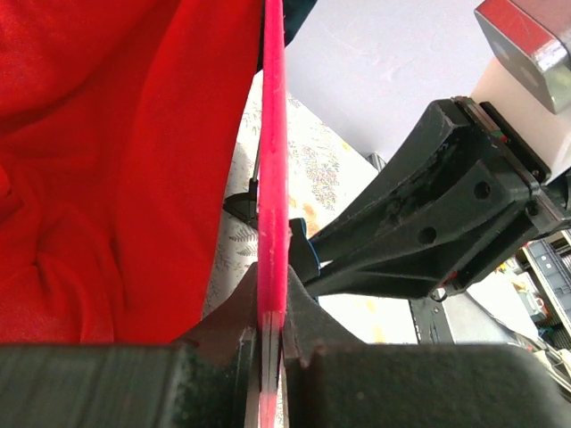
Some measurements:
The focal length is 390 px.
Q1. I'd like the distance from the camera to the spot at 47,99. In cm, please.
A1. It's about 22.5 centimetres away.

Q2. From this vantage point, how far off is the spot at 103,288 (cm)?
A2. That's 21.3 centimetres.

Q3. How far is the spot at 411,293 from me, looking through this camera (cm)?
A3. Roughly 22.5 centimetres.

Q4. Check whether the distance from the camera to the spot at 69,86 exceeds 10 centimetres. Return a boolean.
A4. true

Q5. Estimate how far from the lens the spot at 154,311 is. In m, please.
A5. Estimated at 0.243 metres.

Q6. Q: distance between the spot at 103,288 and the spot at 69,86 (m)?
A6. 0.124 metres

